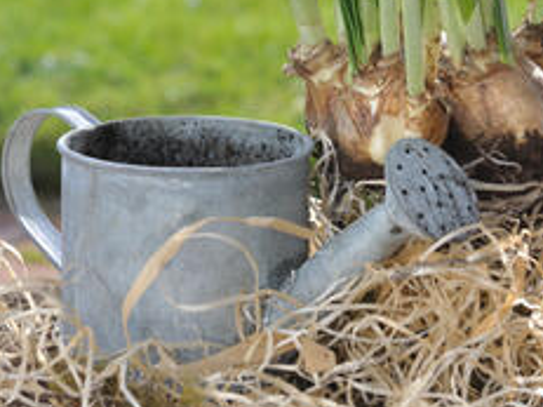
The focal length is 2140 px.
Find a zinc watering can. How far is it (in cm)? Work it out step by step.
Pixel: (210, 224)
Opposite edges: (22, 224), (478, 219)
Apparent size = √((478 - 22)² + (224 - 219)²) = 456 px
Real size ≈ 17.4 cm
Depth = focal length × real size / apparent size = 2140 × 17.4 / 456 = 81.7 cm
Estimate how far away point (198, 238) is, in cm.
81.1
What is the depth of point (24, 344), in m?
0.87
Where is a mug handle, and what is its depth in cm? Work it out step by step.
Pixel: (24, 177)
Opposite edges: (38, 109), (43, 252)
Apparent size = √((43 - 38)² + (252 - 109)²) = 143 px
Real size ≈ 6.0 cm
Depth = focal length × real size / apparent size = 2140 × 6.0 / 143 = 89.8 cm
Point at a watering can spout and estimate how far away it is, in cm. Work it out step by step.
Pixel: (389, 222)
Opposite edges: (266, 318), (459, 165)
Apparent size = √((459 - 266)² + (318 - 165)²) = 246 px
Real size ≈ 9.2 cm
Depth = focal length × real size / apparent size = 2140 × 9.2 / 246 = 80.0 cm
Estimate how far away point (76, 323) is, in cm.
83.0
